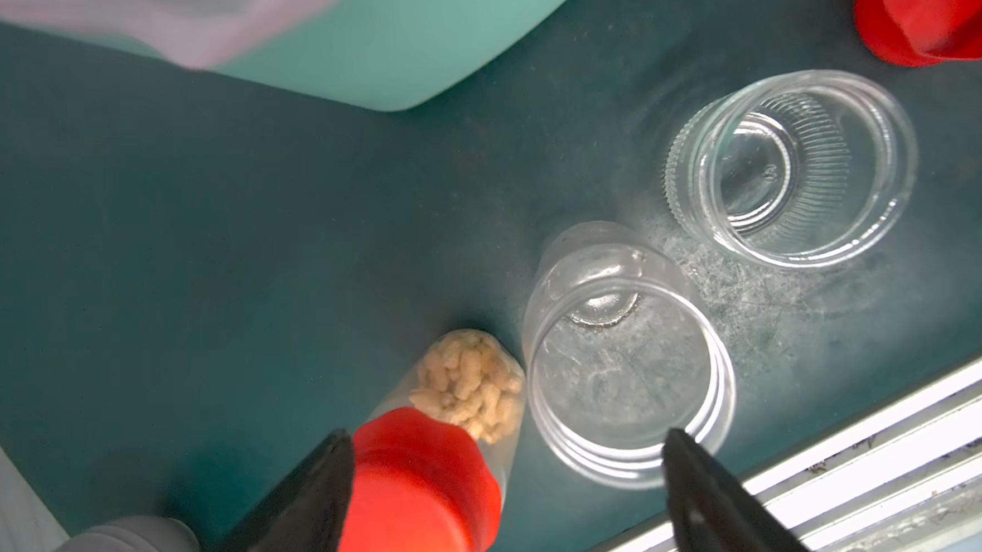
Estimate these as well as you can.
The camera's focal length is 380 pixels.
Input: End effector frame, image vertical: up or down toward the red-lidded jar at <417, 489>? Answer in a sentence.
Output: To line up on the red-lidded jar at <417, 489>, the camera view shows the gripper should go down.
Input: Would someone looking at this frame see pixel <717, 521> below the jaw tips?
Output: Yes.
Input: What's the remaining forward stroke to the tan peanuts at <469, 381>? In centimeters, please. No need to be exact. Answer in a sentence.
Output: The tan peanuts at <469, 381> lie ahead of the gripper tips, along the gripper axis, by 9 centimetres.
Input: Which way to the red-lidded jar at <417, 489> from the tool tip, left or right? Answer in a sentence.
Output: Measured against the claw, the red-lidded jar at <417, 489> lies left.
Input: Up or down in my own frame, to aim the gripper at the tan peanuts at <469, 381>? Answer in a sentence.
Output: In gripper coordinates, pointing straight at the tan peanuts at <469, 381> requires the gripper to move down.
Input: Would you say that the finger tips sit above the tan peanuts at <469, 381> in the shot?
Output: No.
